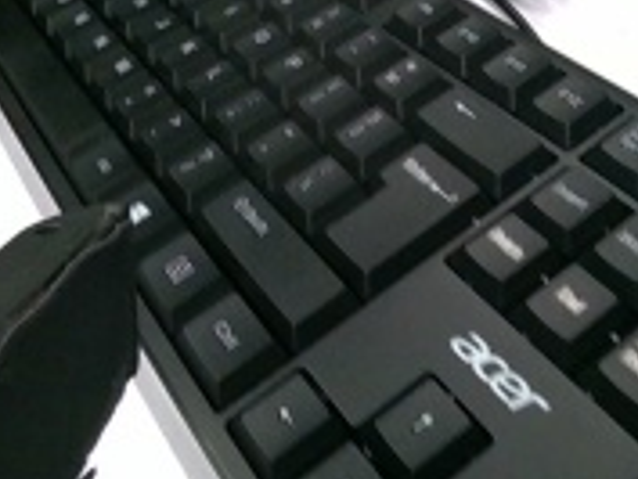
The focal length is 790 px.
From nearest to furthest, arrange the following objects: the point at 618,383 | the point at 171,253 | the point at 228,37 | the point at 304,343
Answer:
1. the point at 618,383
2. the point at 304,343
3. the point at 171,253
4. the point at 228,37

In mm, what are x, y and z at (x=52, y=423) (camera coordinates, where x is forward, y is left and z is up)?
(75, 24, -17)

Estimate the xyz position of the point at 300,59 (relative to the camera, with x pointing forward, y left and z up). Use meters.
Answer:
(0.223, 0.005, 0.052)

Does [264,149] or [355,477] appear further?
[264,149]

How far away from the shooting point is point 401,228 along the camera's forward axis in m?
0.175

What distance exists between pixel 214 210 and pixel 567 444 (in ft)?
0.326

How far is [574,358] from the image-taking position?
148mm

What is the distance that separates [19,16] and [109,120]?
3.02 inches

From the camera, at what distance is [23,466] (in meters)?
0.071

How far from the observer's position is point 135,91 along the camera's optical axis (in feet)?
0.766

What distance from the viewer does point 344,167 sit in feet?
0.652

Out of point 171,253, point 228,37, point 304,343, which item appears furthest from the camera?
point 228,37

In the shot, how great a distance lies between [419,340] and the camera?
0.161 metres

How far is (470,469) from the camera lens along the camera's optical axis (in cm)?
14.2

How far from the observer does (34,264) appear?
7.9 centimetres

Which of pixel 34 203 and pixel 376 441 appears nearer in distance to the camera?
pixel 376 441

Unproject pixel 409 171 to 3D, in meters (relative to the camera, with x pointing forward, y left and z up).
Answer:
(0.185, -0.022, 0.016)

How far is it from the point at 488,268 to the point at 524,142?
3.7 cm

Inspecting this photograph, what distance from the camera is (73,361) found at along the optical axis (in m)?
0.079

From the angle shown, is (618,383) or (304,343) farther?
(304,343)

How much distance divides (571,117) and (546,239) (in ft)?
0.120

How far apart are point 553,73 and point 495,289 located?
6.7cm
